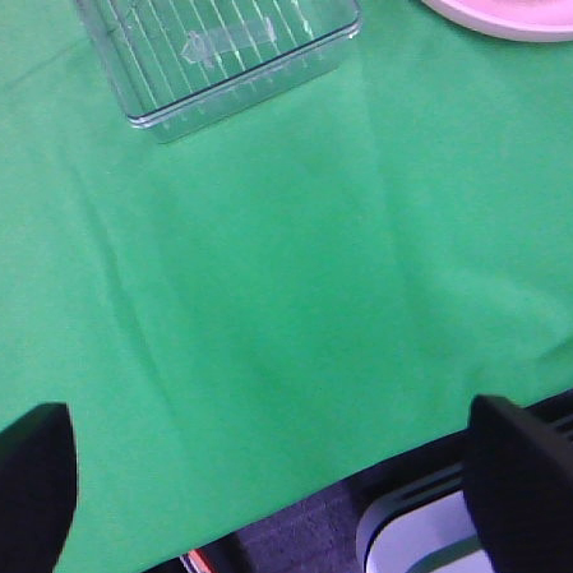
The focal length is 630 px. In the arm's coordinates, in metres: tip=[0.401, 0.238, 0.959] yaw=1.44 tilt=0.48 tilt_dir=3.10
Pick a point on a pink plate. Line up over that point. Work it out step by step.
Pink plate: pixel (516, 19)
Where the gripper would land: (277, 385)
Gap right in the picture ≈ 0.132 m
Gap up in the picture ≈ 0.206 m
Picture right, in the arm's axes = (cos(yaw), sin(yaw)) = (cos(1.44), sin(1.44)) = (0.130, 0.991)
Picture up, in the arm's axes = (-sin(yaw), cos(yaw)) = (-0.991, 0.130)
Move = gap right × picture right + gap up × picture up = 0.132 × (0.130, 0.991) + 0.206 × (-0.991, 0.130) = (-0.187, 0.158) m
Goal = tip + move = (0.401, 0.238) + (-0.187, 0.158) = (0.214, 0.396) m
Length of the move = √((-0.187)² + 0.158²) = 0.245 m
Already lined up (within 0.02 m)? 0.245 ≥ 0.02, so no
